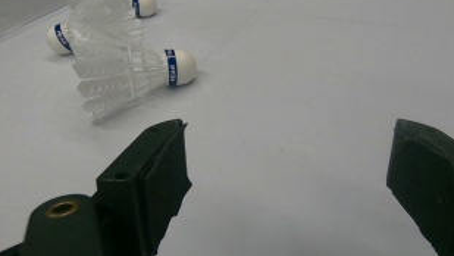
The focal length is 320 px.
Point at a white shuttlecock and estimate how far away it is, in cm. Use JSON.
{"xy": [121, 71], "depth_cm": 20.3}
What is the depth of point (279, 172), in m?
0.172
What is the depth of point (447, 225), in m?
0.075
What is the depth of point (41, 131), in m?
0.214
